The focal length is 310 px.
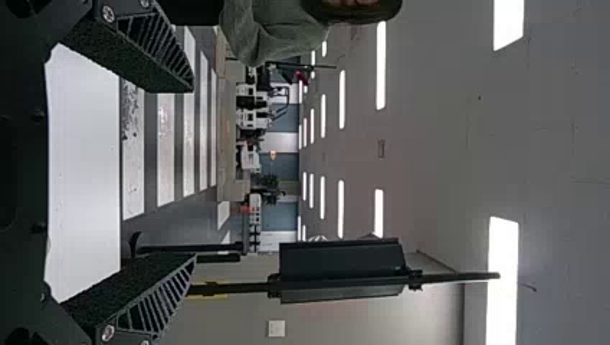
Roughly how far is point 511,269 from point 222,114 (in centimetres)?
627.4

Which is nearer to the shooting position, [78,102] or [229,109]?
[78,102]

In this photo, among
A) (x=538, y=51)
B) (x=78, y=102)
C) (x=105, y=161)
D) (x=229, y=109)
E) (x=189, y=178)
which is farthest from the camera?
(x=229, y=109)

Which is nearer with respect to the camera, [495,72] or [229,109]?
[495,72]

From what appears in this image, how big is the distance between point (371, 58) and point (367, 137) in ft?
4.126

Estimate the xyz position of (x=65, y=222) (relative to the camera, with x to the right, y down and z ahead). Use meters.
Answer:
(-0.436, 0.091, 0.552)

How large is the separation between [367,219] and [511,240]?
306.1 cm

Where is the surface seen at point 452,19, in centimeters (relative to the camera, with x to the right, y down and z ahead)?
(126.3, -134.8, 275.0)

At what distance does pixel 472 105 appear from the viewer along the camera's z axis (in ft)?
8.059

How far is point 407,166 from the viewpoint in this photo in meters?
3.609

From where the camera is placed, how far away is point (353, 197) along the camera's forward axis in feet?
19.457

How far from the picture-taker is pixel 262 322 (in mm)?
2366

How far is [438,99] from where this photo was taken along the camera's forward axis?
9.792 feet

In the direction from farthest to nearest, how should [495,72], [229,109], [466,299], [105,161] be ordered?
[229,109] > [466,299] > [495,72] > [105,161]

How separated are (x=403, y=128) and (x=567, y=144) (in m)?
2.143

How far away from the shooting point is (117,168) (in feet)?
2.368

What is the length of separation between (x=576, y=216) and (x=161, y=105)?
3445 mm

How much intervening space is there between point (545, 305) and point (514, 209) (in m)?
0.576

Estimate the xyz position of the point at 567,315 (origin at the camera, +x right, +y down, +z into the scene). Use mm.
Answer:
(1364, 766, 1643)

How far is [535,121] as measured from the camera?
6.075ft

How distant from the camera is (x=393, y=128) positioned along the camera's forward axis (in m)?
4.046

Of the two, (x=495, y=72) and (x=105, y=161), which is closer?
(x=105, y=161)

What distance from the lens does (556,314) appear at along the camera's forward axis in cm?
170.7
